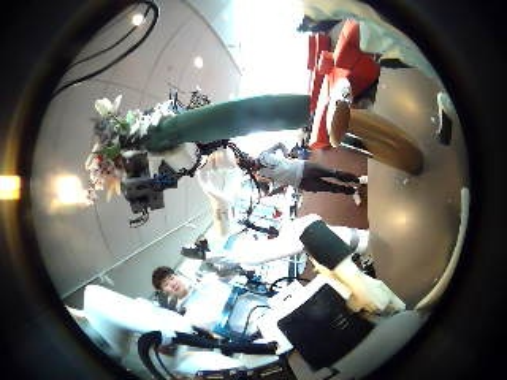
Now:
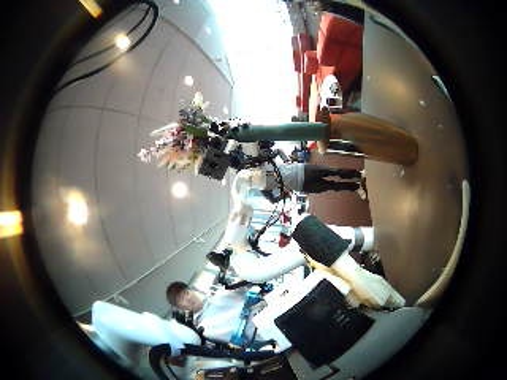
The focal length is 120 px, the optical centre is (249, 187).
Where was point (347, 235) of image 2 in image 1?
[344, 234]
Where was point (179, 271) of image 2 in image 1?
[166, 255]
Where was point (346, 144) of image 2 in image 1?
[360, 140]
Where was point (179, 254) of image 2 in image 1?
[168, 237]
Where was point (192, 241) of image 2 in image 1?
[182, 225]
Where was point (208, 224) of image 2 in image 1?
[200, 209]
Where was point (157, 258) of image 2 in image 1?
[145, 240]
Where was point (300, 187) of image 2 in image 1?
[297, 184]
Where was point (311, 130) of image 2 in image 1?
moved
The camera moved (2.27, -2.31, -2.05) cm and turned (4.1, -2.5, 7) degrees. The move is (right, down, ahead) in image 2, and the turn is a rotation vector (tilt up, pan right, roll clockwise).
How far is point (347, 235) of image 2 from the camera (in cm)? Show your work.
Same point in image 1: (344, 234)
Lens distortion: too large to triangulate
Depth ~ 33.7 cm
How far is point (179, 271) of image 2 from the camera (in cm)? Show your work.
Same point in image 1: (166, 255)
Lens distortion: too large to triangulate
Depth ~ 183.2 cm
